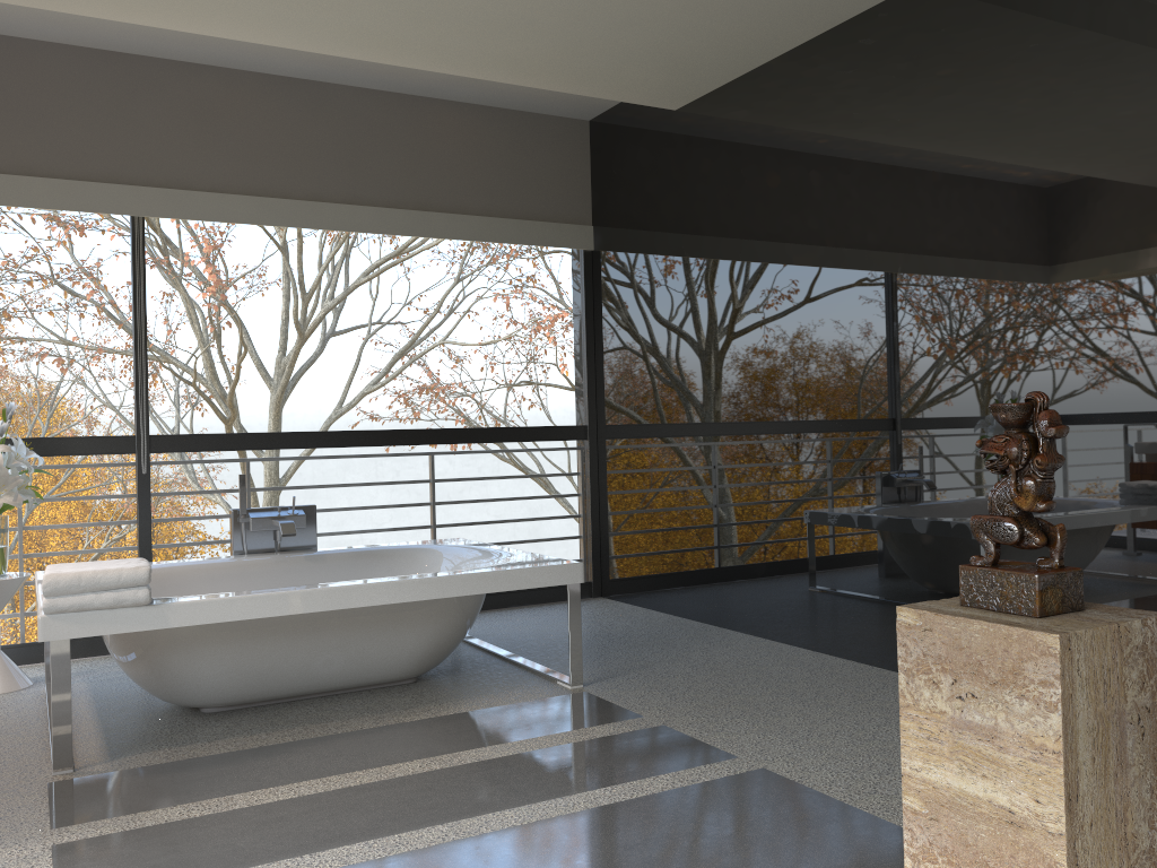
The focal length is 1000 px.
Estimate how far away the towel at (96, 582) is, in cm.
332.7
